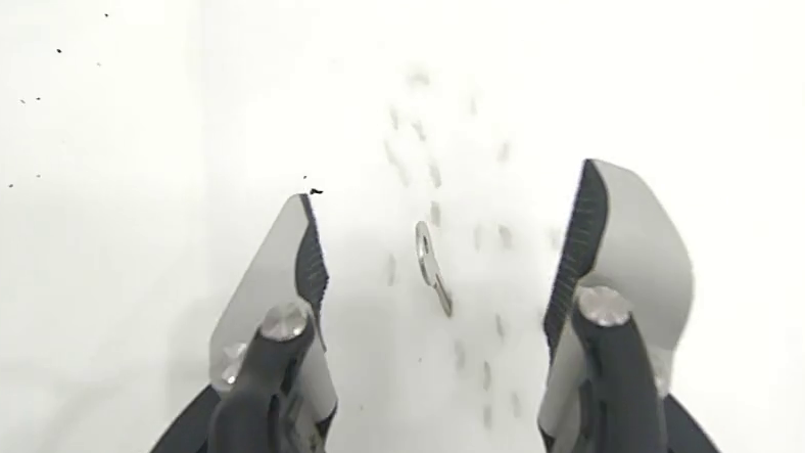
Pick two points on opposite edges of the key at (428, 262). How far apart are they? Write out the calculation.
Physical size: about 3.1 cm
Edges: (416, 223), (446, 315)
Apparent size = sqrt((446 - 416)^2 + (315 - 223)^2) = 97 px
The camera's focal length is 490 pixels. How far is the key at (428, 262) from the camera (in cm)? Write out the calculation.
Depth = focal length * physical size / apparent size = 490 * 3.1 / 97 = 15.7 cm
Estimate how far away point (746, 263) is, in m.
0.17
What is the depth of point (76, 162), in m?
0.16
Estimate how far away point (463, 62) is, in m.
0.18
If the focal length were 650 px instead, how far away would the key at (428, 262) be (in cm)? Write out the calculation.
Depth = focal length * physical size / apparent size = 650 * 3.1 / 97 = 20.8 cm
